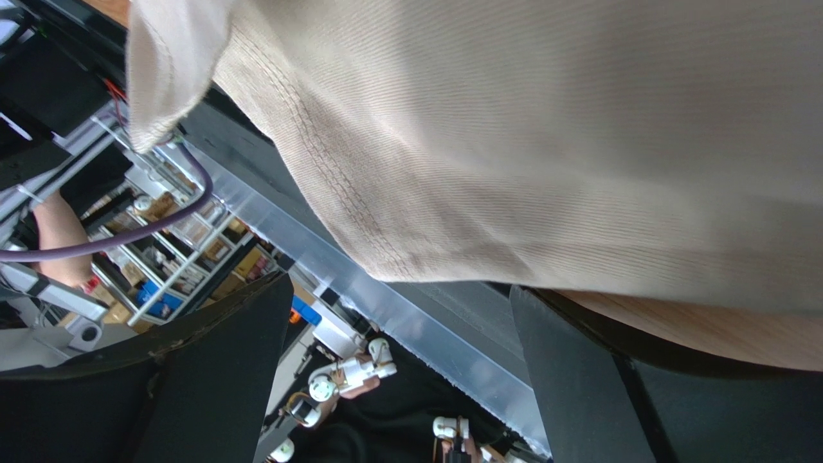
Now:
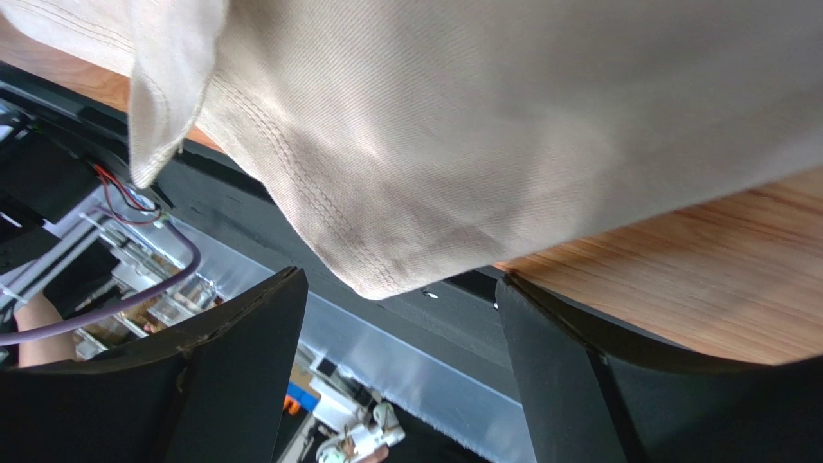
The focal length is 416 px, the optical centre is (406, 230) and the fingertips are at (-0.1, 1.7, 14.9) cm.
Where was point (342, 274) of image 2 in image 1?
[354, 255]
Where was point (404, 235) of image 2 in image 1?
[427, 232]
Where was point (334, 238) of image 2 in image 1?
[349, 220]
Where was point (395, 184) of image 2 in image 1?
[424, 178]
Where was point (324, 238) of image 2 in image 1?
[338, 218]
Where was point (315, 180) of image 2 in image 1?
[335, 158]
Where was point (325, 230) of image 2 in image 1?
[340, 210]
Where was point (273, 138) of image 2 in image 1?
[292, 103]
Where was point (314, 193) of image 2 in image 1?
[333, 171]
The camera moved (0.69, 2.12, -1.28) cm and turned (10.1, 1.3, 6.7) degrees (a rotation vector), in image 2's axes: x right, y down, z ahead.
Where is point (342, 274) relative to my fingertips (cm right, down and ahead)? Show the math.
In image 1: (354, 255)
Lens distortion: small
Without the rotation = (354, 255) rotated by (-10.1, -1.3, -6.7) degrees = (351, 337)
Parallax in y = 337 - 274 = 63 px
Pixels from centre = 337 - 230 = 107 px
Depth = (focal length × move down - pixels from centre × move ahead) / parallax = (416 × 2.12 - 107 × (-1.28)) / 63 = (881.92 - (-136.96)) / 63 = 1018.88 / 63 = 16.2 cm
Right of the camera = (x - centre x) × depth / focal length = (342 - 406) × 16.2 / 416 = -2.5 cm
Down from the camera = (y - centre y) × depth / focal length = (274 - 230) × 16.2 / 416 = 1.7 cm
From the fingertips = (right, down, depth) - fingertips = (-2.5, 1.7, 16.2) - (-0.1, 1.7, 14.9) = (-2.4, 0.0, 1.3) cm
Would closing now pinch that exact spot? maybe
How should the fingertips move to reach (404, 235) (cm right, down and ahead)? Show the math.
In image 1: (427, 232)
Lens distortion: small
Without the rotation = (427, 232) rotated by (-10.1, -1.3, -6.7) degrees = (422, 304)
Parallax in y = 304 - 235 = 69 px
Pixels from centre = 304 - 230 = 74 px
Depth = (focal length × move down - pixels from centre × move ahead) / parallax = (416 × 2.12 - 74 × (-1.28)) / 69 = (881.92 - (-94.72)) / 69 = 976.64 / 69 = 14.2 cm
Right of the camera = (x - centre x) × depth / focal length = (404 - 406) × 14.2 / 416 = -0.1 cm
Down from the camera = (y - centre y) × depth / focal length = (235 - 230) × 14.2 / 416 = 0.2 cm
From the fingertips = (right, down, depth) - fingertips = (-0.1, 0.2, 14.2) - (-0.1, 1.7, 14.9) = (0.0, -1.5, -0.7) cm
Would closing now pinch that exact spot? maybe
